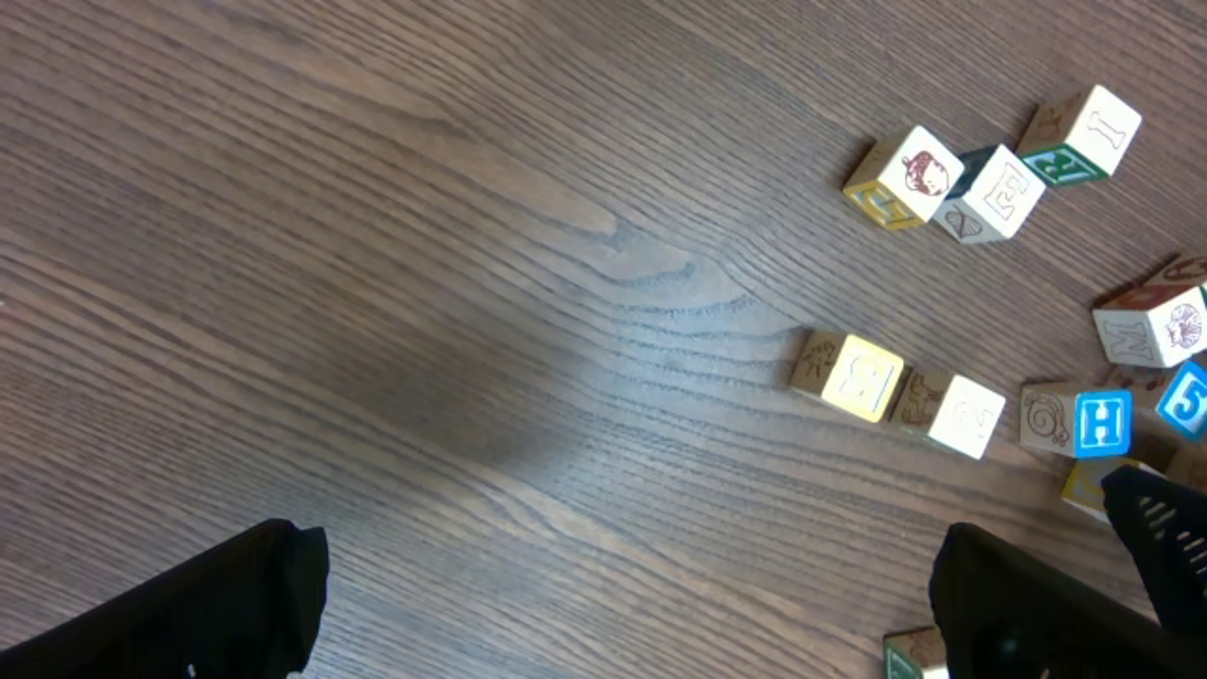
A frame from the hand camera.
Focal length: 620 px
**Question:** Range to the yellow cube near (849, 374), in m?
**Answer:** It's about 0.261 meters away.

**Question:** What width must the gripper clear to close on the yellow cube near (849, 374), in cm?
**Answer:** Somewhere near 3.0 centimeters.

